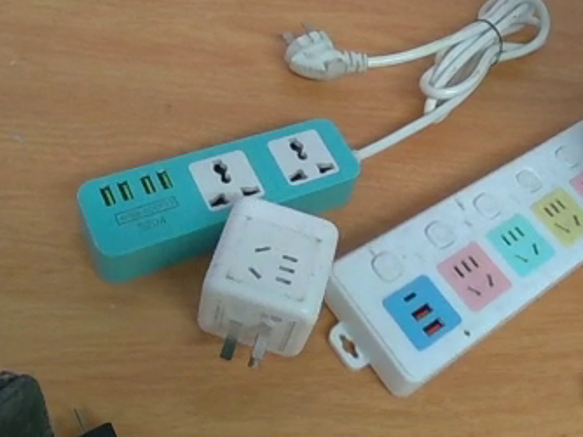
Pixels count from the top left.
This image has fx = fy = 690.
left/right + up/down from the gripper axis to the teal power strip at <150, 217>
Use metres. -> The alignment correction needed for the teal power strip at <150, 217> in gripper coordinates is 0.116 metres to the left and 0.106 metres down.
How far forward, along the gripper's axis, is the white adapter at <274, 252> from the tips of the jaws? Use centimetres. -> Around 21.3 centimetres to go.
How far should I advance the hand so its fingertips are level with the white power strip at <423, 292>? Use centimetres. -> Close to 24.0 centimetres.
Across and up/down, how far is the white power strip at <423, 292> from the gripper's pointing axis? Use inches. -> Go 1.2 inches to the right and 6.0 inches down.
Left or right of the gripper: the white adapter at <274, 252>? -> For the white adapter at <274, 252>, it's left.
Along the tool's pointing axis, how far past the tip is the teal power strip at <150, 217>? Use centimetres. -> Close to 24.2 centimetres.
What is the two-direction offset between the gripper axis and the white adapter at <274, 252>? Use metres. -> Aligning the claw with the white adapter at <274, 252> in the gripper's own frame takes 0.046 metres to the left and 0.109 metres down.
